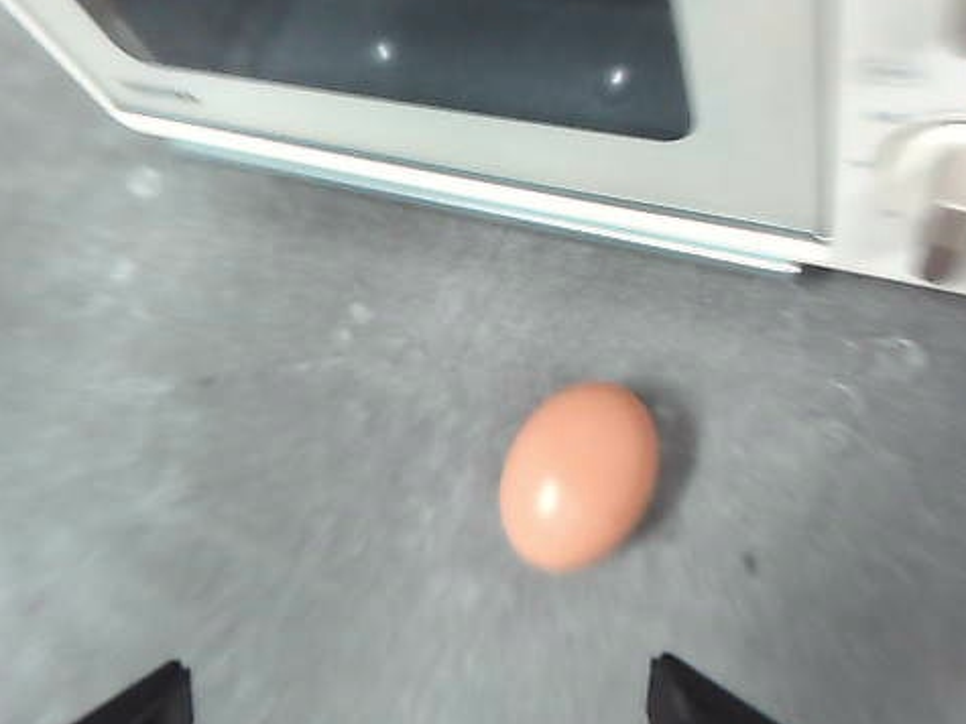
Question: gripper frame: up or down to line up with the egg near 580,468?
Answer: Move down.

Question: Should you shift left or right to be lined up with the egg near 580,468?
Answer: Confirmed: right.

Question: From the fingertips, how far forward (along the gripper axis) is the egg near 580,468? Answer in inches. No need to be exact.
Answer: 6 in in the pointing direction.

